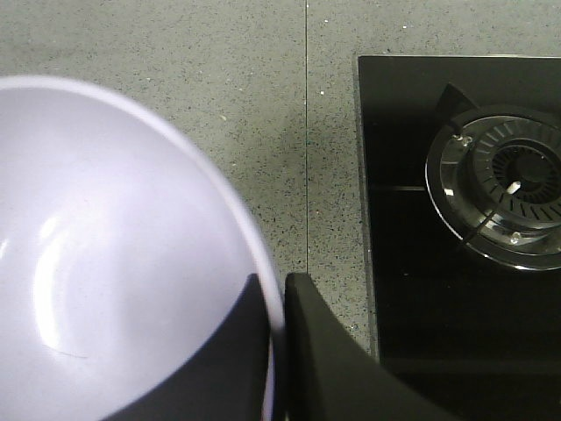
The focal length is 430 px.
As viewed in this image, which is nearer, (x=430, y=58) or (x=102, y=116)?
(x=102, y=116)

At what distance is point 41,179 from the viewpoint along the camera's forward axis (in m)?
0.153

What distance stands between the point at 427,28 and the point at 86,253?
49.9 centimetres

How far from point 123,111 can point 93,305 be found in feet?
0.241

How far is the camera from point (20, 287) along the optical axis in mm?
160

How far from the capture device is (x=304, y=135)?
0.464 meters

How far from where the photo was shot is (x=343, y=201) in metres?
0.429

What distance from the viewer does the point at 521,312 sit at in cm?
37.7

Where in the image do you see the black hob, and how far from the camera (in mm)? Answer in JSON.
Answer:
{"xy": [400, 175], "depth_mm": 437}

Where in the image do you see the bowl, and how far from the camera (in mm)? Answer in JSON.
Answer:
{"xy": [105, 263], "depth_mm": 159}

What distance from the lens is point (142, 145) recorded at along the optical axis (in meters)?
0.140

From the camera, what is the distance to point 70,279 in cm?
16.1

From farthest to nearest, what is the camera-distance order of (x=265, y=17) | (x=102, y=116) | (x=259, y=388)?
(x=265, y=17), (x=102, y=116), (x=259, y=388)

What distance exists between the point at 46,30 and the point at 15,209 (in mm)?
480

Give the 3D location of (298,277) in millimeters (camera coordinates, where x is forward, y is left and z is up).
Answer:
(113, -4, -22)

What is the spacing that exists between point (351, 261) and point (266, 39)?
0.947ft

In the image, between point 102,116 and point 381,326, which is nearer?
point 102,116

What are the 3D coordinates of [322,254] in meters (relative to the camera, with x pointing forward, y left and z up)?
(0.405, -0.038, -0.057)

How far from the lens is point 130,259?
0.157 metres
